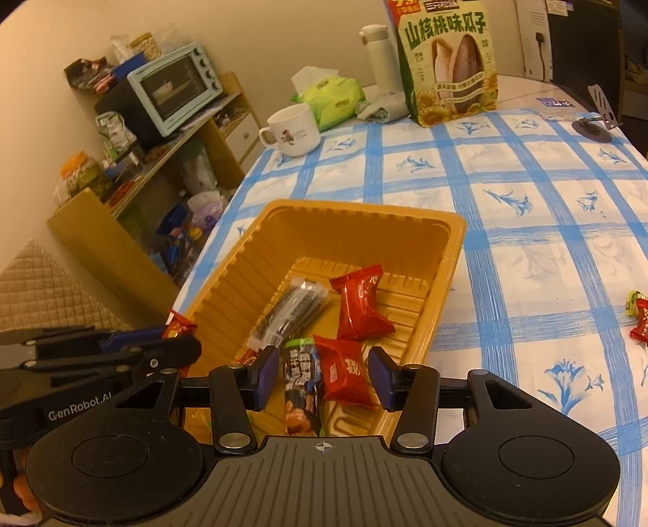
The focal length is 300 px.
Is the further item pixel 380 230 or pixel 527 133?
pixel 527 133

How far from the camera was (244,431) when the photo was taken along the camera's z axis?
0.060 metres

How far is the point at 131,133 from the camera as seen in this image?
84.2 cm

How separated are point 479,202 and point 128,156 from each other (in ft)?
3.151

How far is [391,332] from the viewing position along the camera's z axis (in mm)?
248

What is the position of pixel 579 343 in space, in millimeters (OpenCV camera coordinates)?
(216, 54, 184)

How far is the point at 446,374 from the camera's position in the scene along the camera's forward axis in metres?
0.217

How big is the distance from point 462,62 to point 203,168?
1018mm

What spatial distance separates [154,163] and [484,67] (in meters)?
0.890

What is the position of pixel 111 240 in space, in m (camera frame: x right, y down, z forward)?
(-0.590, -0.111, 0.682)

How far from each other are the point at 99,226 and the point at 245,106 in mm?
888

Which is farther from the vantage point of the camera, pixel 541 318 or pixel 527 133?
pixel 527 133

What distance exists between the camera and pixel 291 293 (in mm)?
292

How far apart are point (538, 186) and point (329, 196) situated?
0.289 meters

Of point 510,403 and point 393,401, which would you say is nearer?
point 510,403

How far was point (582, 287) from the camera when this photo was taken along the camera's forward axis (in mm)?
211

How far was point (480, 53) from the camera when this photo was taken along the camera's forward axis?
14.27 inches

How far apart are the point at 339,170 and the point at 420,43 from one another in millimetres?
257

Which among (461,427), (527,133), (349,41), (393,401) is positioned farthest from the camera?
(349,41)

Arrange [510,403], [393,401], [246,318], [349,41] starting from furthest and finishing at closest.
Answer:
[349,41], [246,318], [393,401], [510,403]

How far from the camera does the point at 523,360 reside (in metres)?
0.199

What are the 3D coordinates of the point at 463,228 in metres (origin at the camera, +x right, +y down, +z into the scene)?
(0.111, -0.041, 0.221)

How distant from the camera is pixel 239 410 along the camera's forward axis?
68mm
